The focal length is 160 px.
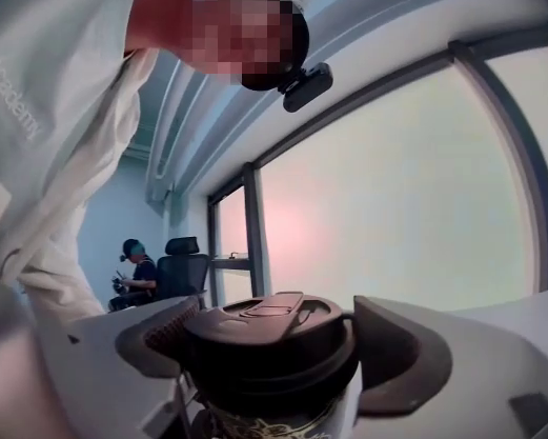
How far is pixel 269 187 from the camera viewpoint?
1349 millimetres

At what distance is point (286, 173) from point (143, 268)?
172.1 centimetres

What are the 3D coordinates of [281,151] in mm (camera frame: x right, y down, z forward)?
(61, -554, 1233)

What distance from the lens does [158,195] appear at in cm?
221.3

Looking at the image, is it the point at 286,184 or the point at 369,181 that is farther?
the point at 286,184

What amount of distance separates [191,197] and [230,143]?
1169 mm

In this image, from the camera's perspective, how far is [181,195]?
7.456ft

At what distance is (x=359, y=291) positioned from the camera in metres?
0.75

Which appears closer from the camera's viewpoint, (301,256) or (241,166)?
(301,256)

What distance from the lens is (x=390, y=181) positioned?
27.00 inches

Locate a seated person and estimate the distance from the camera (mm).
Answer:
(139, 266), 1361 mm

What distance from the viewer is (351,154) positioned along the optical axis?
33.20 inches

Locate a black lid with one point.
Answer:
(269, 339)

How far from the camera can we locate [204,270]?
4.361 feet

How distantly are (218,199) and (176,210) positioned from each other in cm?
97.1

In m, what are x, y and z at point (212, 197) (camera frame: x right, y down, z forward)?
(-0.818, -0.299, 2.047)

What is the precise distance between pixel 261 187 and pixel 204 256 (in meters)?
0.82

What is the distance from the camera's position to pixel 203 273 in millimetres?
1315

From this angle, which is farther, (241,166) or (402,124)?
(241,166)
